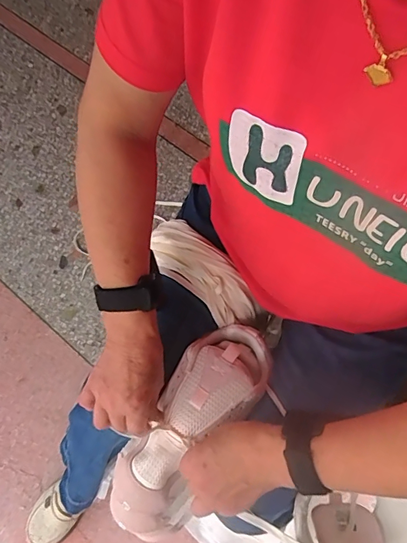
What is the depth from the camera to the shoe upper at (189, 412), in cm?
48.5
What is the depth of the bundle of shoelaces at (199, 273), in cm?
51.5
